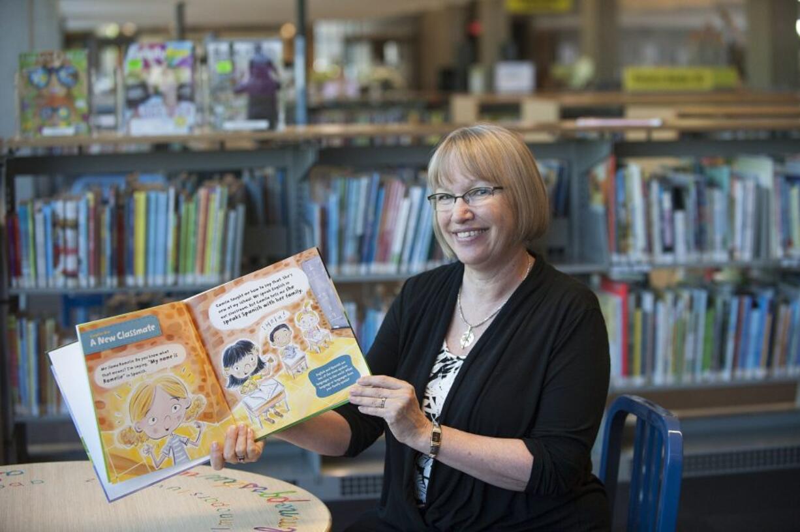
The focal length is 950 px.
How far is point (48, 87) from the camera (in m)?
3.633
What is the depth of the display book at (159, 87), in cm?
368.9
